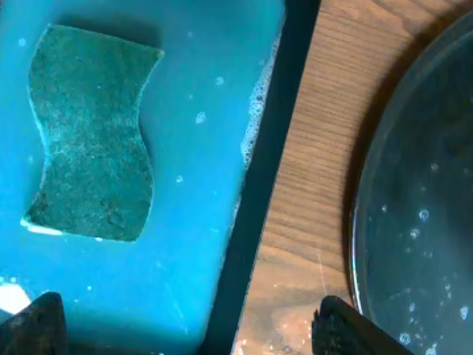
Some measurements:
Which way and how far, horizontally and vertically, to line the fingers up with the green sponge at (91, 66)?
left: 55 mm / up: 17 mm
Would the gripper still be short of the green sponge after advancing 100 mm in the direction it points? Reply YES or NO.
YES
